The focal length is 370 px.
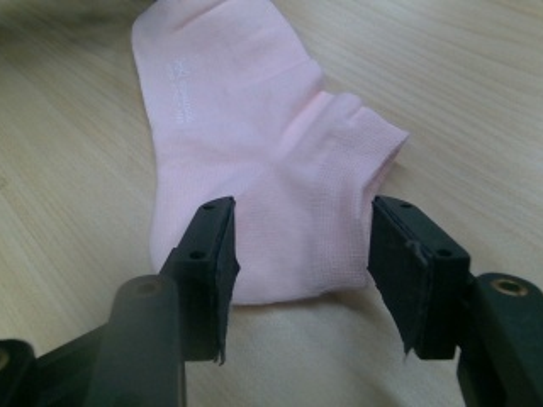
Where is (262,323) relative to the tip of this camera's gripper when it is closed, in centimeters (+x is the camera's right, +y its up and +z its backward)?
(-1.2, -3.1, -0.3)

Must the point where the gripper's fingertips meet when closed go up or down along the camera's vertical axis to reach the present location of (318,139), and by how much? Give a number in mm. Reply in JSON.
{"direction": "up", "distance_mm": 29}

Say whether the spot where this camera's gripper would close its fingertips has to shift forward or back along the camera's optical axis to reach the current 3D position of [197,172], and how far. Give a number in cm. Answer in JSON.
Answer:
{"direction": "forward", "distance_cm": 3.1}

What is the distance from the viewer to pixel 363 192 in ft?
0.367

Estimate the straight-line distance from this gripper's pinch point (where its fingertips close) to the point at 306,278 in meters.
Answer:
0.020

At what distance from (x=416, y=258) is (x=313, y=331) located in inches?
2.09

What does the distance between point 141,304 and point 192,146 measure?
9.9cm

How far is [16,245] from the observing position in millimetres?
135

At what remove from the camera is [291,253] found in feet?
0.362

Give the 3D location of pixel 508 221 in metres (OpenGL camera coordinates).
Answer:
(0.085, -0.006, -0.131)

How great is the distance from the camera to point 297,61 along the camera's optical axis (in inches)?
6.91

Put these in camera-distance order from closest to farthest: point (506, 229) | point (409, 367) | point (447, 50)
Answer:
1. point (409, 367)
2. point (506, 229)
3. point (447, 50)

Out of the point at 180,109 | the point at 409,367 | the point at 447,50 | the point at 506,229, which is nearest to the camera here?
the point at 409,367

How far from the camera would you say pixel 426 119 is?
16.0 centimetres

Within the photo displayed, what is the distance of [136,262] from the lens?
0.423 feet

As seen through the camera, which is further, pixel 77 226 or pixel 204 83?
pixel 204 83

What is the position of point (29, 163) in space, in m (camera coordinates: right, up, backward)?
(-0.103, 0.017, -0.157)

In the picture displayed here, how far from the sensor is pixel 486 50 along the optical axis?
18.5 cm

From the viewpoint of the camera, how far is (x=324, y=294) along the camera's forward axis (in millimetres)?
120

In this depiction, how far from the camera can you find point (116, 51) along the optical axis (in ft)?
0.646

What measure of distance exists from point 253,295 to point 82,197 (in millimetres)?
81

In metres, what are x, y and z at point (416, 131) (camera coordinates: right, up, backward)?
(0.062, 0.031, -0.157)

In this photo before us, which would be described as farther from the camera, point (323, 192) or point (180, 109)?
point (180, 109)

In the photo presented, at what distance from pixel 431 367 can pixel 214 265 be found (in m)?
0.076

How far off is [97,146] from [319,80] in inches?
4.05

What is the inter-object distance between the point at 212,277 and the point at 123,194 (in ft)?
0.298

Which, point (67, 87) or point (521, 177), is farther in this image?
point (67, 87)
